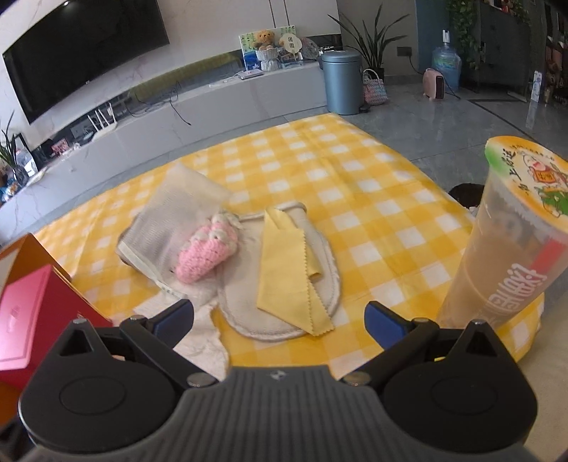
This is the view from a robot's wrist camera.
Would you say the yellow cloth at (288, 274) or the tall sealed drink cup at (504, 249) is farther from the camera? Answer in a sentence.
I'd go with the yellow cloth.
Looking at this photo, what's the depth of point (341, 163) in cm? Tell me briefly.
Roughly 41.3 cm.
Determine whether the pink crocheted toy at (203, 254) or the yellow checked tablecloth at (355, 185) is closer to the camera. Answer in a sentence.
The pink crocheted toy is nearer.
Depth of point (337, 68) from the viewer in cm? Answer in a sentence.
I'd estimate 130.3 cm.
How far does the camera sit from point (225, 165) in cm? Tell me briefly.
48.0 cm.
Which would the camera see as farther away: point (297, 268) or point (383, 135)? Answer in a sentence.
Point (383, 135) is the farther one.
